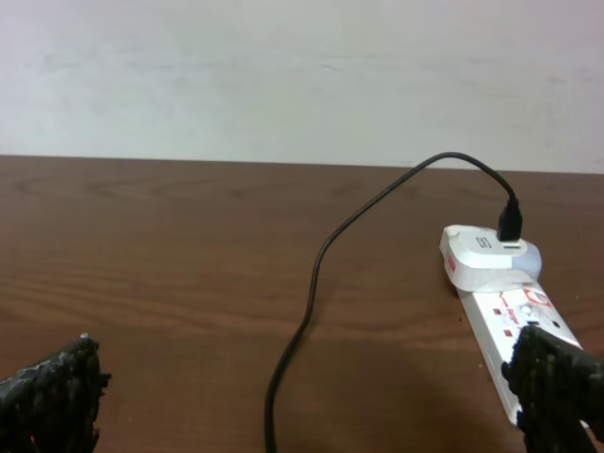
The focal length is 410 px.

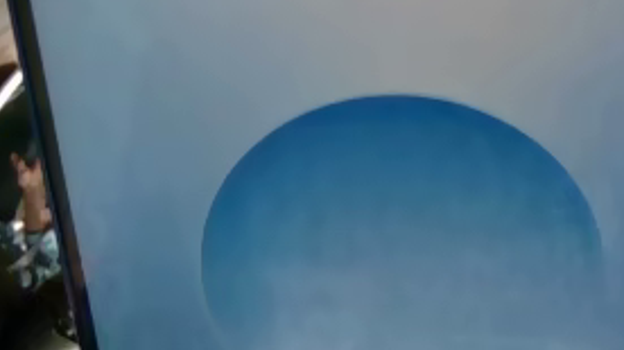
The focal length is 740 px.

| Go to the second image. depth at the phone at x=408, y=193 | 3.2 in |
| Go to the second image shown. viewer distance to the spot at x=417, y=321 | 3.5 in |
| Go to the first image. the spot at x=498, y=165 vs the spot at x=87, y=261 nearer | The spot at x=87, y=261 |
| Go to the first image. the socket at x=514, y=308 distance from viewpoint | 12.3 in |
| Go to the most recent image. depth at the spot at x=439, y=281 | 3.4 in |
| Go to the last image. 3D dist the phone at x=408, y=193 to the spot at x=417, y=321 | 0.7 in |
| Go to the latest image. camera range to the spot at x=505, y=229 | 3.2 in |
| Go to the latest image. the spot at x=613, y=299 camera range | 3.2 in |
